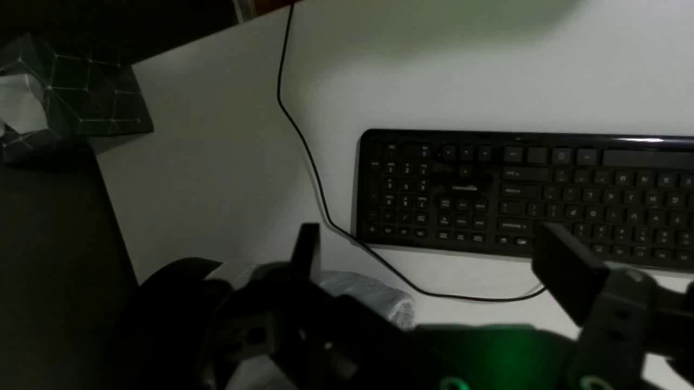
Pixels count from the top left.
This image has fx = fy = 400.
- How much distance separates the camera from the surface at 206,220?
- Its depth is about 57.2 centimetres.
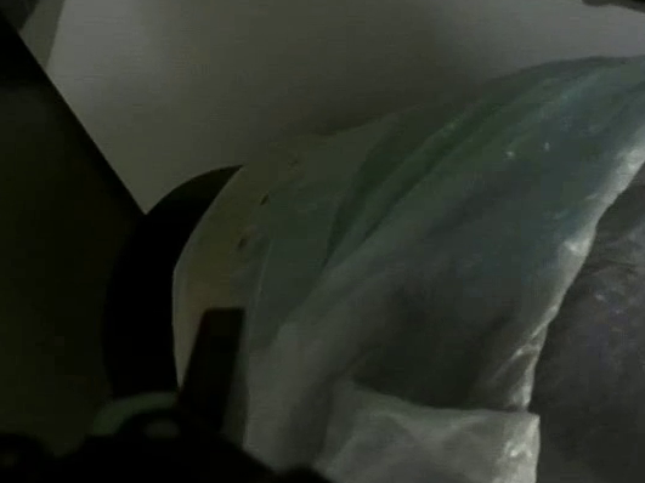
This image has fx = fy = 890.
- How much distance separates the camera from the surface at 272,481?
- Its depth is about 9.6 centimetres.
